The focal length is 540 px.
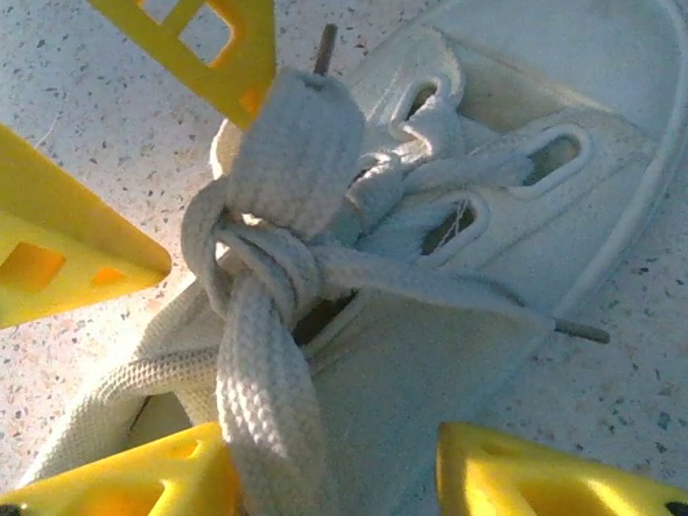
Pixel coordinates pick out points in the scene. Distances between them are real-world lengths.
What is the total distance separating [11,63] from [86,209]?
16.8cm

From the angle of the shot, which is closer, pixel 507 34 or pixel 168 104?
pixel 507 34

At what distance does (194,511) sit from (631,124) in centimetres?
12.3

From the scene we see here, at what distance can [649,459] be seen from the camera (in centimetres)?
15.6

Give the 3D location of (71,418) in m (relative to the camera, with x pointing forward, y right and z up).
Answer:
(0.104, -0.054, -0.032)

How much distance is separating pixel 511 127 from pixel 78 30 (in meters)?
0.19

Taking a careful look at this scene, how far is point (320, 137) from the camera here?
3.41 inches

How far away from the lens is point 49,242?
9.7cm

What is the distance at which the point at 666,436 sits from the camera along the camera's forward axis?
15.6 cm

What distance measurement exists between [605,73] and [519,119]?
2.3 cm

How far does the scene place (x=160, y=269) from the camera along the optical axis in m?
0.12

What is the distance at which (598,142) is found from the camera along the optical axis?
127 millimetres

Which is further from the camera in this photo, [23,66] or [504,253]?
[23,66]

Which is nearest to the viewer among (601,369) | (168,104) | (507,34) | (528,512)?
(528,512)

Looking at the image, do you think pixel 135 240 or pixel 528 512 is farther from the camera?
pixel 135 240

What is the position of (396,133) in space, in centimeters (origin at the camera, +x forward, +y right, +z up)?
(13.6, 1.3, 3.2)

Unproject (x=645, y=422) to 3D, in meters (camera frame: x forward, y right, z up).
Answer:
(0.158, 0.088, -0.048)

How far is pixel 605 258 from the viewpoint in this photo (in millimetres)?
125

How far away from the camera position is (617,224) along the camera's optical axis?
0.407 feet

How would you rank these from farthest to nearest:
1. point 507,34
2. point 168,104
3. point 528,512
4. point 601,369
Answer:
point 168,104
point 601,369
point 507,34
point 528,512

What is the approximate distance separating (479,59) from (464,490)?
0.361ft

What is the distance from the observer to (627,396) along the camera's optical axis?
0.526ft
